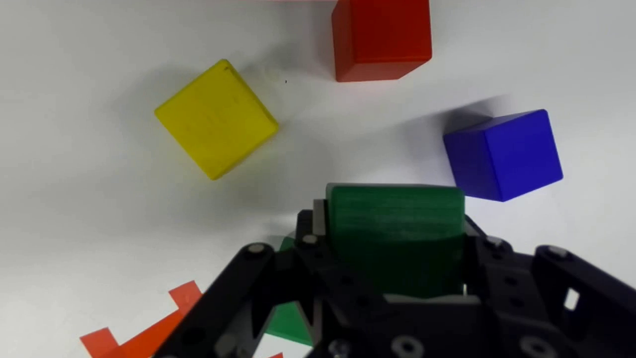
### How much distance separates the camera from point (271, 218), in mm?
246 mm.

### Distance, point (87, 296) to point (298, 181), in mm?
161 mm.

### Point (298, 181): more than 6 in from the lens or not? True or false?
True.

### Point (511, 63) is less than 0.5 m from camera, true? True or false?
True.

